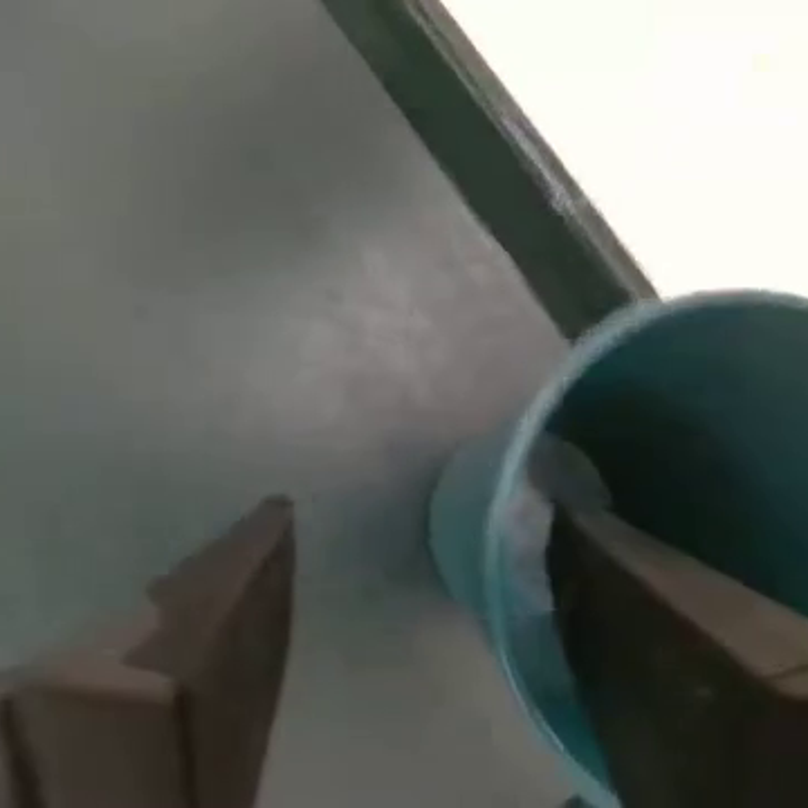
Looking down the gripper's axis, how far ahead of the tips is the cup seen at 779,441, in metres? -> approximately 0.04 metres
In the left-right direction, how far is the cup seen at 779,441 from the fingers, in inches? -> 3 inches right
